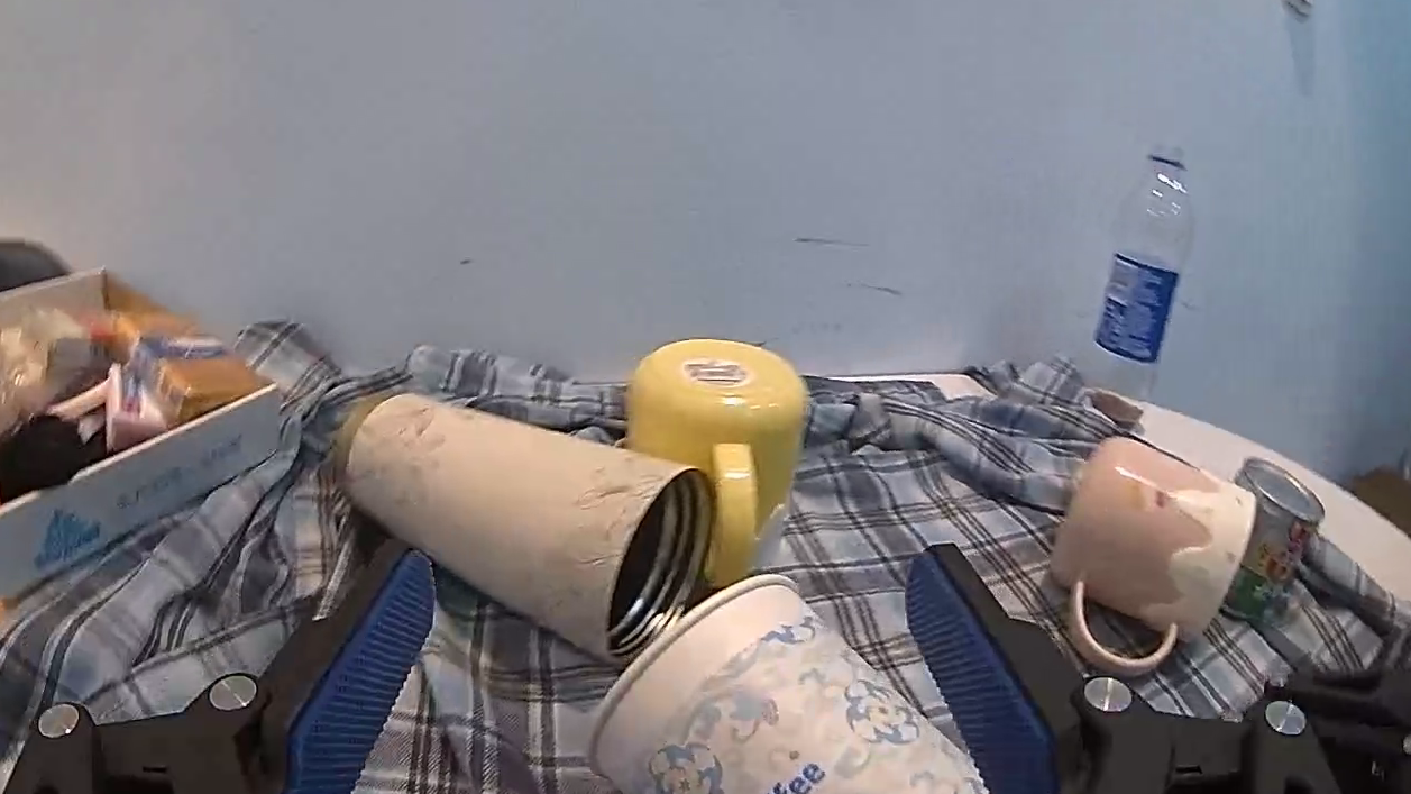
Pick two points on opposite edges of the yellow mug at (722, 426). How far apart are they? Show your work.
True size ≈ 9.9 cm
Endpoints: (674, 344), (781, 524)
Size in the image = √((781 − 674)² + (524 − 344)²) = 209 px
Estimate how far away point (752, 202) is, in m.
0.48
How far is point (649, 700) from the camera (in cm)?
15.8
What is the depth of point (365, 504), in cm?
29.3
